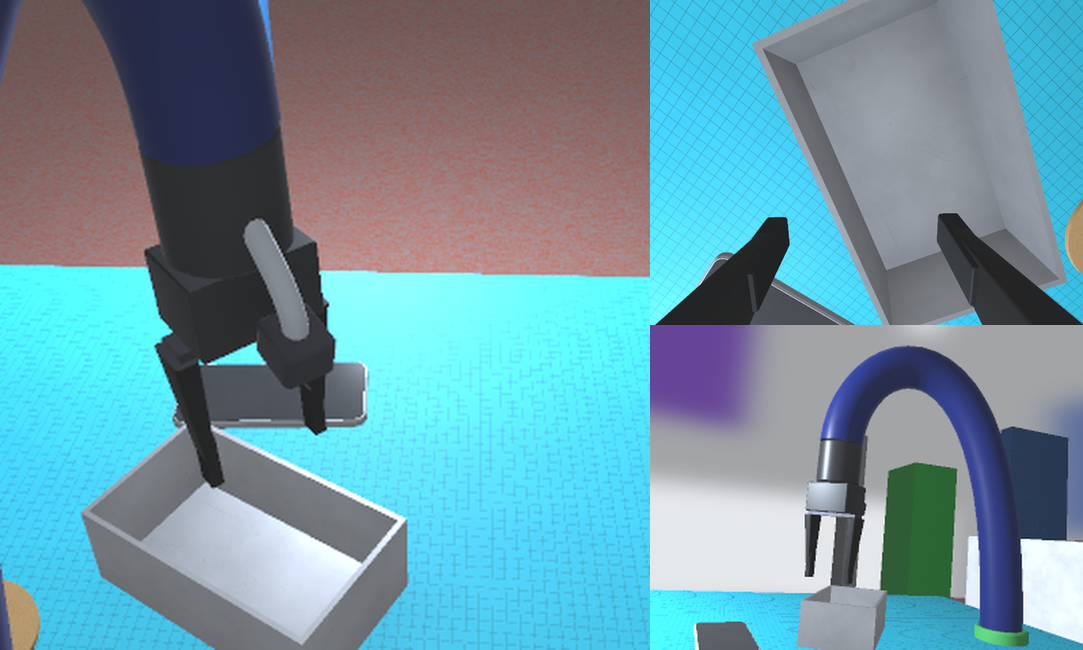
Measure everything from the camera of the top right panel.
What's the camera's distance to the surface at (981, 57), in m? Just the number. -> 0.143
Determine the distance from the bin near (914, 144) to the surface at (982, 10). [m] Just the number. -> 0.094
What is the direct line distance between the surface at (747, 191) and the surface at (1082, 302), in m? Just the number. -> 0.296
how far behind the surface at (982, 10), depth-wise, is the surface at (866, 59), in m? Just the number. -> 0.059
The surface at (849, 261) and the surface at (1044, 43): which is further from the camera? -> surface at (849, 261)
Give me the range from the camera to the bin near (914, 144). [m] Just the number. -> 0.197
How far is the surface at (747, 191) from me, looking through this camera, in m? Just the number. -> 0.209
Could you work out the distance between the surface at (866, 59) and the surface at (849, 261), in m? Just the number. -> 0.157
